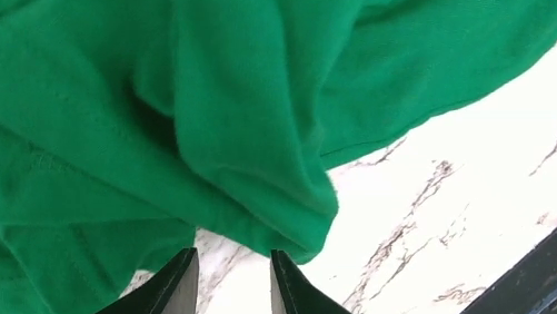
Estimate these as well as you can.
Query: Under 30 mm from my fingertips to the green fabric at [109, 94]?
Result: Nope.
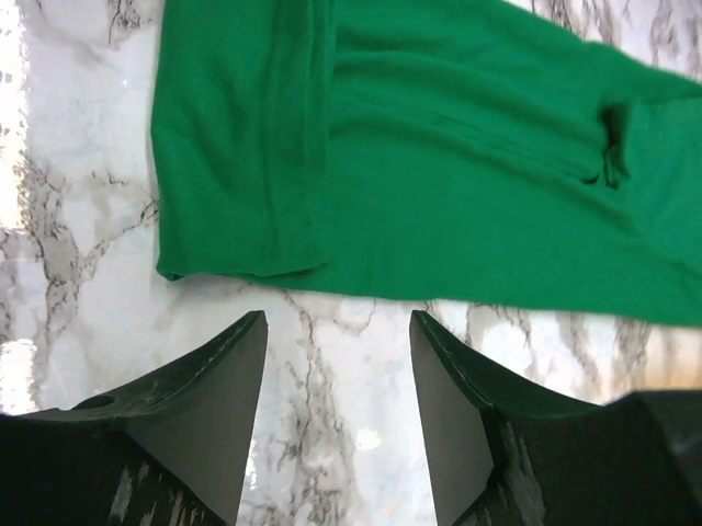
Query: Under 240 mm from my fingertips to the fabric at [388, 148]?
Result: Yep.
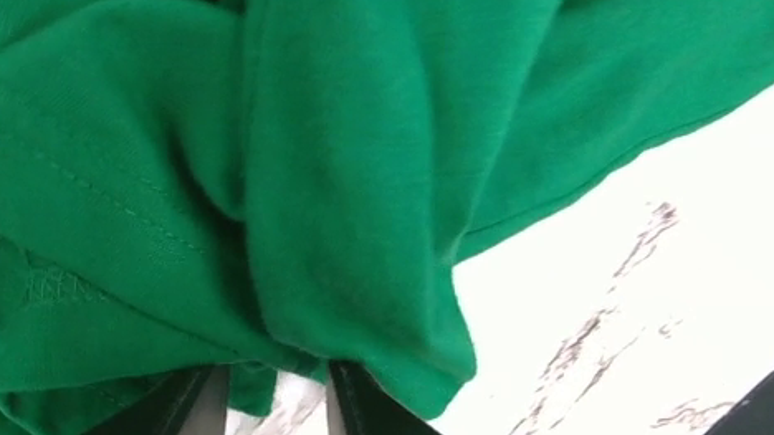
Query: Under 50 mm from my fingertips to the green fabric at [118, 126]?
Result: Nope.
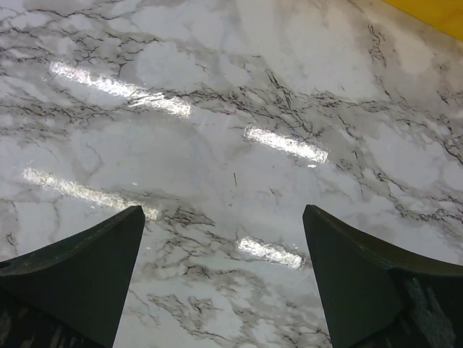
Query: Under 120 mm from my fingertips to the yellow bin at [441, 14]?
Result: Nope.
